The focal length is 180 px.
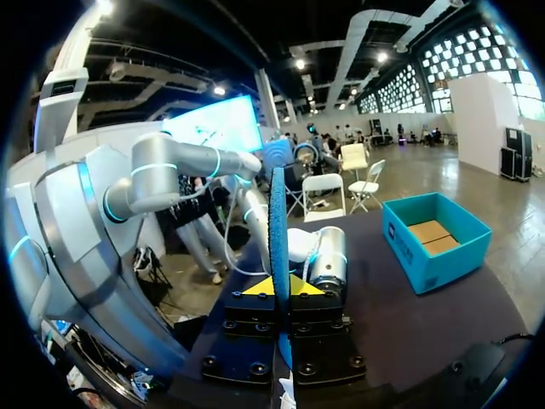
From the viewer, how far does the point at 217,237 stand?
5.500 feet

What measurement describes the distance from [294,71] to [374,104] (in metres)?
3.710

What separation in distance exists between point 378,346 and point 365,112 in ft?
26.758

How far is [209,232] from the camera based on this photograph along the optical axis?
1.613m

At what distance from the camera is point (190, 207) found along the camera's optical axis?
1.481m

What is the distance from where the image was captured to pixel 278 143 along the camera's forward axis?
309.1 cm

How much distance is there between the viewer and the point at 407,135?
5.725 m

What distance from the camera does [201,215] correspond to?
5.123 feet

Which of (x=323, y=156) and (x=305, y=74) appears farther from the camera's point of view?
(x=305, y=74)

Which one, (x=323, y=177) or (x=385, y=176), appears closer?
(x=323, y=177)

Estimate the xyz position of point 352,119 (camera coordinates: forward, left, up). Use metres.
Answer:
(6.395, -2.794, 3.720)

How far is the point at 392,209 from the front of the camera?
0.634 meters

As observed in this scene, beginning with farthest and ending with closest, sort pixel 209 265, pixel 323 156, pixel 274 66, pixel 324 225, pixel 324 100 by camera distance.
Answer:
1. pixel 324 100
2. pixel 274 66
3. pixel 323 156
4. pixel 209 265
5. pixel 324 225

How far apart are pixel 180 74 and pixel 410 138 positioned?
346.96 inches

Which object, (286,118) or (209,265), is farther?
(286,118)

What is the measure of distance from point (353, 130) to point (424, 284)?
736.0cm

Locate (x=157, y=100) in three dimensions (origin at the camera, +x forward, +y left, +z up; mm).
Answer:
(3788, 3981, 3441)

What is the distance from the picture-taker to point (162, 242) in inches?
104.32

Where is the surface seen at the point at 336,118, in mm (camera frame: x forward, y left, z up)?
(6424, -2122, 3689)

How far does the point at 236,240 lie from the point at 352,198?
2063 mm

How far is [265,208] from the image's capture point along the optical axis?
23.97 inches

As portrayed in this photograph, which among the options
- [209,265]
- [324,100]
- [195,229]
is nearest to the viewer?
[195,229]

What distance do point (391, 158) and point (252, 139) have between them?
503.0 centimetres
